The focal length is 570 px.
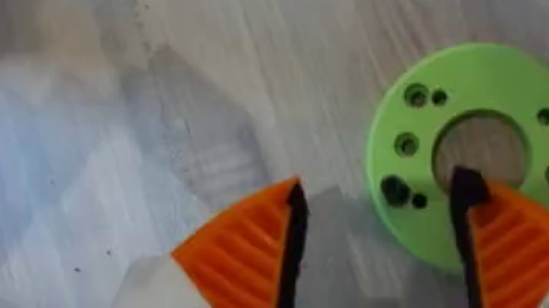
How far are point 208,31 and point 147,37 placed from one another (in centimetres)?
2.9

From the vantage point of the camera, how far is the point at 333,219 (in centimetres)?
24.3

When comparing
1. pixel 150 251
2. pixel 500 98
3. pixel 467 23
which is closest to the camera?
pixel 500 98

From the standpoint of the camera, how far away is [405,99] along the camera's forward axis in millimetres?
221

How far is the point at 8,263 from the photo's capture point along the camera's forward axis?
0.928ft

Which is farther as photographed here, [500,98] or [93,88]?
[93,88]

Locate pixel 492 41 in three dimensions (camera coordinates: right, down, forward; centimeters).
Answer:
(9.2, -4.8, 23.2)

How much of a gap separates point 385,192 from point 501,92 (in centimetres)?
6.0

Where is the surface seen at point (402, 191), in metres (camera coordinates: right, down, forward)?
(0.051, 0.015, 0.219)

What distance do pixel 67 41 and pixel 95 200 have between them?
2.98 inches

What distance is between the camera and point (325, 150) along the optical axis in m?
0.247

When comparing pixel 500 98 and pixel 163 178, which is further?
pixel 163 178

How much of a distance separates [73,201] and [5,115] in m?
0.054

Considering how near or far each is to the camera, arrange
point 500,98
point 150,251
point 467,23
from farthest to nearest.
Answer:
point 150,251 > point 467,23 > point 500,98

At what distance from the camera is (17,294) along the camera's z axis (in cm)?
28.0

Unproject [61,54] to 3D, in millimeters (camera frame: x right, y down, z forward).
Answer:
(-97, -46, 284)

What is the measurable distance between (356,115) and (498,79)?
2.45 inches

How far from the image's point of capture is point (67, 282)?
0.899ft

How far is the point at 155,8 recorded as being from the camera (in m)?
0.273

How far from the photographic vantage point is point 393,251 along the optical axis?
0.235 m

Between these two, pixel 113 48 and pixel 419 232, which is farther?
pixel 113 48

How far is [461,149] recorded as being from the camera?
0.224m

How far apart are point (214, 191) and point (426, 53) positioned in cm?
11.1
